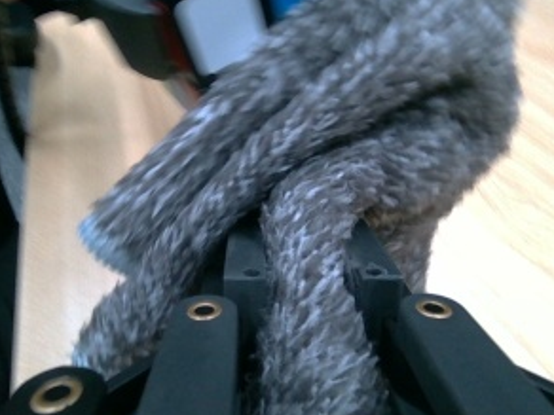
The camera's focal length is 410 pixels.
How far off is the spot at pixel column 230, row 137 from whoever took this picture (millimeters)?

84 mm

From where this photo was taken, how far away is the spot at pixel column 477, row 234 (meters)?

0.230 m

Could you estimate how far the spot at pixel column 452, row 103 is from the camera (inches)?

3.4 in

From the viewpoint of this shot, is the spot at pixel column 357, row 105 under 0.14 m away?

yes

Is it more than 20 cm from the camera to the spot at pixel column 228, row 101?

no

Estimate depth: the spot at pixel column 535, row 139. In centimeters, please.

28.6 cm

